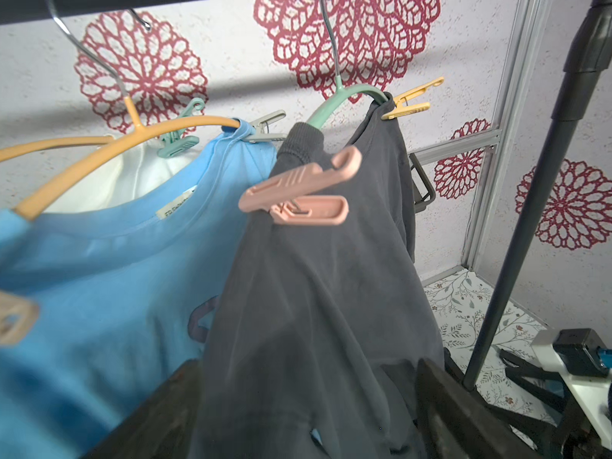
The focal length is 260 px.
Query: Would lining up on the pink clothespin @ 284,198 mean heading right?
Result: No.
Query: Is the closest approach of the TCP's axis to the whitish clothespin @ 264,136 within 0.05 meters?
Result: No.
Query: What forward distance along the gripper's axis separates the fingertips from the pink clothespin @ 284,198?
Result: 0.050 meters.
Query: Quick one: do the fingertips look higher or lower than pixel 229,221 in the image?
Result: Lower.
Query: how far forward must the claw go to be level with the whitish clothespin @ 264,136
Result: 0.234 meters.
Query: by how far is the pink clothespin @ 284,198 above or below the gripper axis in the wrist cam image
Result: Up by 0.045 meters.
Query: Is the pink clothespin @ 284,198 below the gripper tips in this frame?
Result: No.
